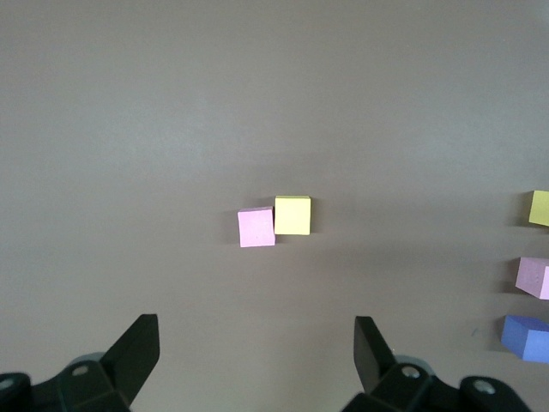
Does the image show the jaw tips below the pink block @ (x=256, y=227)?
Yes.
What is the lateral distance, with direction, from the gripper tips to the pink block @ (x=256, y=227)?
Left: 2.7 centimeters.
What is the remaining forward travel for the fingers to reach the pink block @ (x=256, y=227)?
About 41.0 centimeters.
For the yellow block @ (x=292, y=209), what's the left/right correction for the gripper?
Right: 3.6 centimeters.
